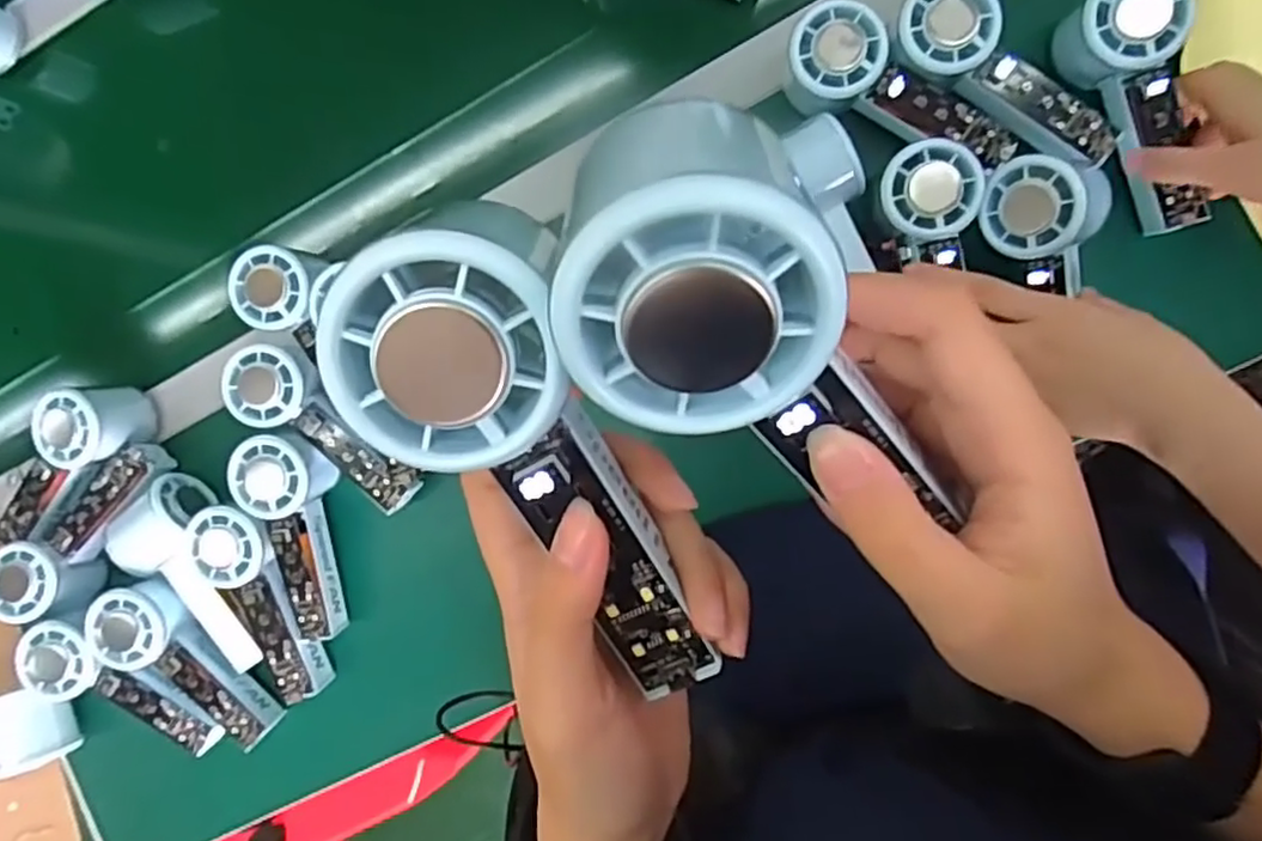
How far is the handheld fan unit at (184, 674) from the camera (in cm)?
56.0
